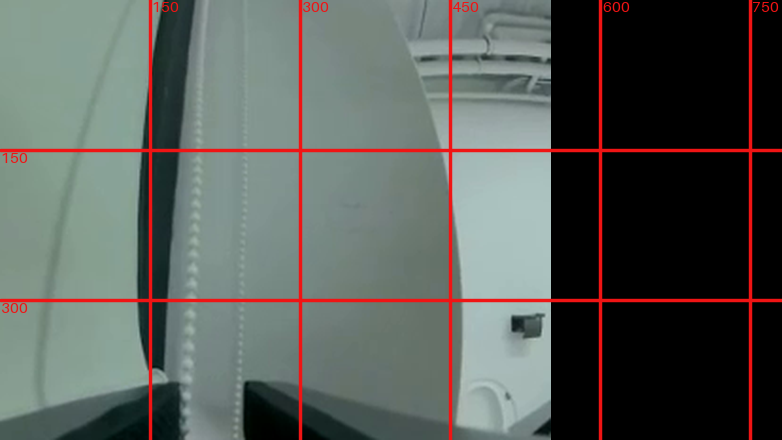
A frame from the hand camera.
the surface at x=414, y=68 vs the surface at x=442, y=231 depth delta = 4 centimeters
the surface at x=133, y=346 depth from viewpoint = 19 centimeters
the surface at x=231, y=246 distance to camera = 24 centimeters
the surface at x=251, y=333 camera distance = 21 centimeters
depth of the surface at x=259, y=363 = 20 centimeters
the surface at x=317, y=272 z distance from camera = 22 centimeters
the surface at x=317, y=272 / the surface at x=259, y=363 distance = 8 centimeters
